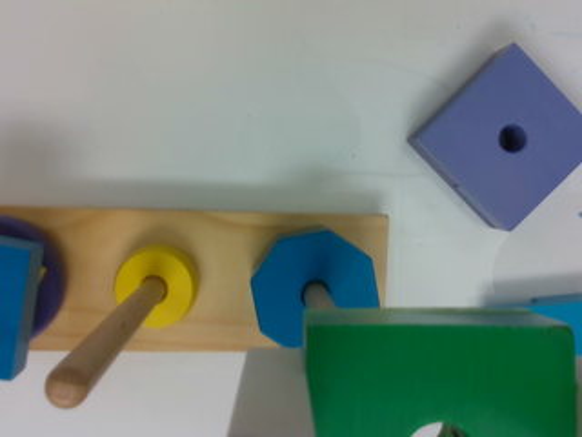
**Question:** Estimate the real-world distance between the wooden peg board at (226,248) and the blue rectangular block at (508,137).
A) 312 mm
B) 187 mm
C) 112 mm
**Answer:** B

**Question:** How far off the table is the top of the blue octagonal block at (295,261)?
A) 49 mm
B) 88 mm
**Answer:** A

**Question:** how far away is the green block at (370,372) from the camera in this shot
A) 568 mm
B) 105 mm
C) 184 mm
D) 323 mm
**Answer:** B

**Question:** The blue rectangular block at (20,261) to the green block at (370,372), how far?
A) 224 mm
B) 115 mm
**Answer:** A

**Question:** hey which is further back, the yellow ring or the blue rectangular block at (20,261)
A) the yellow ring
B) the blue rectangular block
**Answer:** A

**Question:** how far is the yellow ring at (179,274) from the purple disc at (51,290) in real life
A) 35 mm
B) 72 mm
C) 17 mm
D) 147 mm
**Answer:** B

